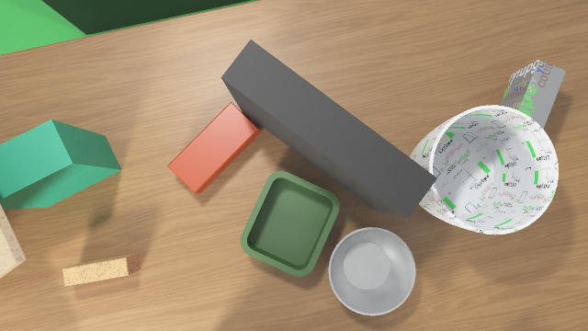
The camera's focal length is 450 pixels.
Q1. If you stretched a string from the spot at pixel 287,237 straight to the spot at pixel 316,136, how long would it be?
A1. 16.8 centimetres

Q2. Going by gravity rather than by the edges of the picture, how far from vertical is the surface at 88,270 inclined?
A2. 90 deg

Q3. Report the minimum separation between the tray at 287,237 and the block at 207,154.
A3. 4.1 centimetres

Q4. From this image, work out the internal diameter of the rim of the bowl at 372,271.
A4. 8.3 centimetres

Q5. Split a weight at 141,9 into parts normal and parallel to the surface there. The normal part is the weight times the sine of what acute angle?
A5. 0 deg

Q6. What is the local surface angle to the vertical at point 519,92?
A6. 0 deg

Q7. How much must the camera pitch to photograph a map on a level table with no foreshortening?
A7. 3 deg

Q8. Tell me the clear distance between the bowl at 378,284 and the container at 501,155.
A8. 3.9 centimetres

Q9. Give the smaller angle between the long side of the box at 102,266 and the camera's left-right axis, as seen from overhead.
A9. 10 deg

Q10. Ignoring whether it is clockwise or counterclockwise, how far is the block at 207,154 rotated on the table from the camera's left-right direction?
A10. 46 deg

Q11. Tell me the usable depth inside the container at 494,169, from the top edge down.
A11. 9.8 centimetres

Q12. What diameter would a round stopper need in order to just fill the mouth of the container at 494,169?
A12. 10.4 centimetres

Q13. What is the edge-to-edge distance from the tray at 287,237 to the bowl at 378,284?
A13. 1.1 centimetres

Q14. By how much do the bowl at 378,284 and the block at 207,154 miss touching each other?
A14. 13.7 centimetres

